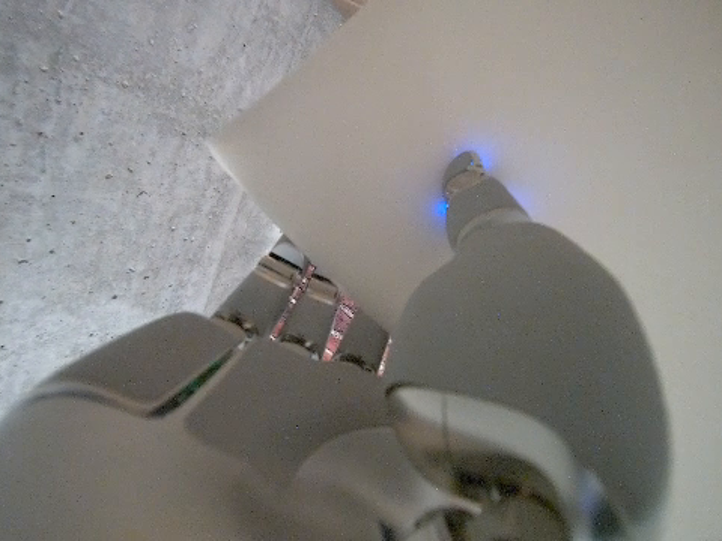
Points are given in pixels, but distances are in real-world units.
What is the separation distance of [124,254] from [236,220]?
0.776 ft

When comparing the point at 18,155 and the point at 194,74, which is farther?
the point at 194,74

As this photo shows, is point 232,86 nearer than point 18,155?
No

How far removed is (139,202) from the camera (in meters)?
0.54

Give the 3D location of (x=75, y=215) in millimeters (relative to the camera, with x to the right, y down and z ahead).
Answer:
(-381, -67, 474)

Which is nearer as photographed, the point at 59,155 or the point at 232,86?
the point at 59,155

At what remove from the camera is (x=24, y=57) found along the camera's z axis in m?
0.36

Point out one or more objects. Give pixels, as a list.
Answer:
- foam (612, 122)

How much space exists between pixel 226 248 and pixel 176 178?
225 millimetres

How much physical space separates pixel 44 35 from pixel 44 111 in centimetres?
7.2

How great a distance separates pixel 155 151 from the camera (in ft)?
1.70

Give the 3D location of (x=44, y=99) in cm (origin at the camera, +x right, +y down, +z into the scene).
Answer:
(-34.1, -17.0, 38.8)

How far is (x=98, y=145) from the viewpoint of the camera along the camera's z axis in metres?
0.45

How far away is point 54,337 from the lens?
0.54 meters

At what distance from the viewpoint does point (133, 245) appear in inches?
22.37

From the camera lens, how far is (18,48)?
0.35 meters

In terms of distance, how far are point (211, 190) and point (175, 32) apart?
0.24 meters

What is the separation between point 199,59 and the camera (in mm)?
503
